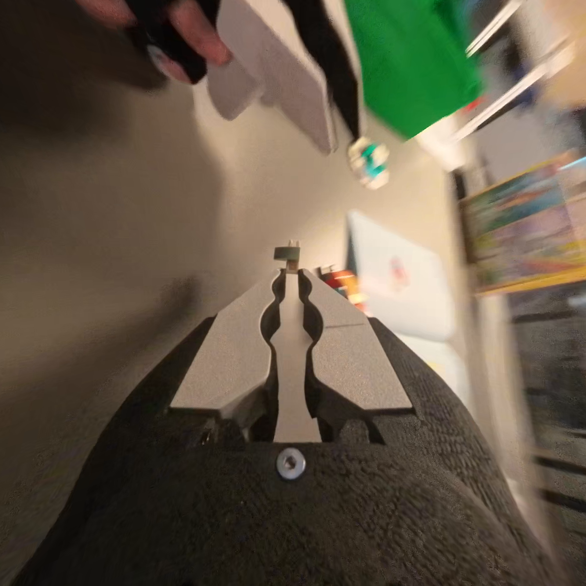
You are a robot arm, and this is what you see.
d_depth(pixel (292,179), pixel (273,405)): 61 mm
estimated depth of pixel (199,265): 159 mm
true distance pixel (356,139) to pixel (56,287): 163 mm
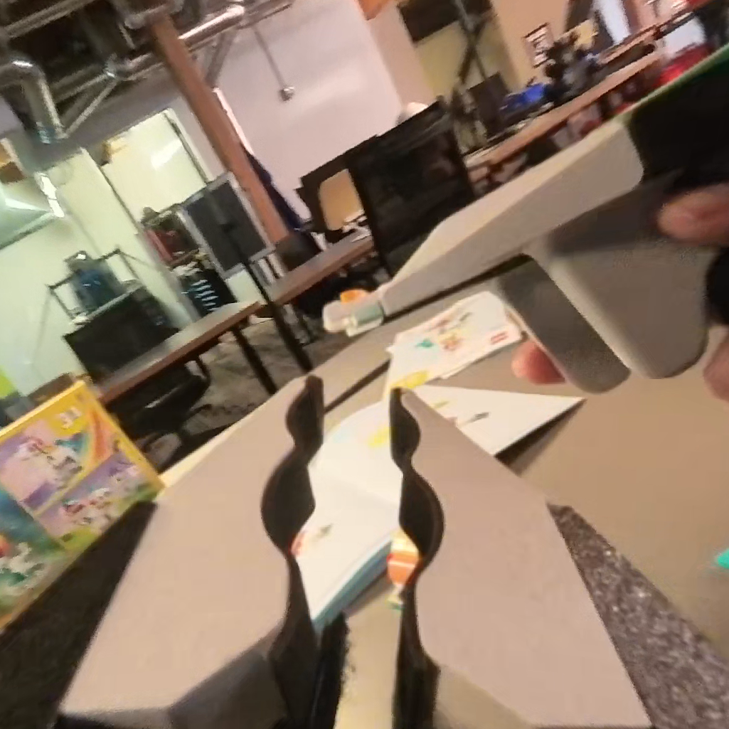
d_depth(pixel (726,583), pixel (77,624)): 124 mm
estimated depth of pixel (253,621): 70 mm
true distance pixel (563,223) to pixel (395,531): 198 mm
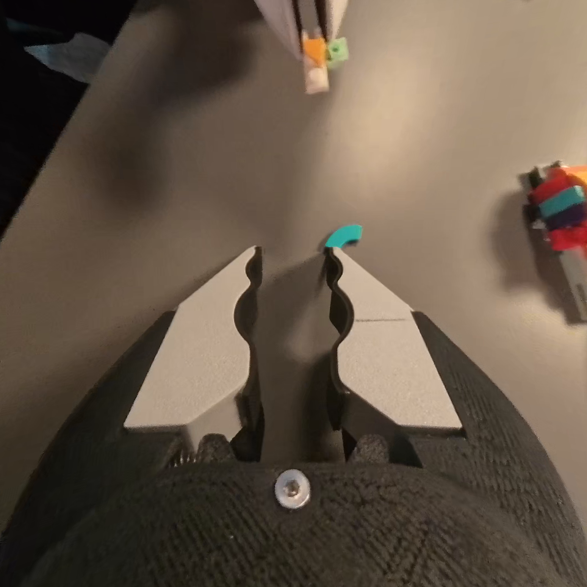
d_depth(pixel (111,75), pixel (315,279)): 36 mm
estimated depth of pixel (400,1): 194 mm
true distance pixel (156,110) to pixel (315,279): 145 mm
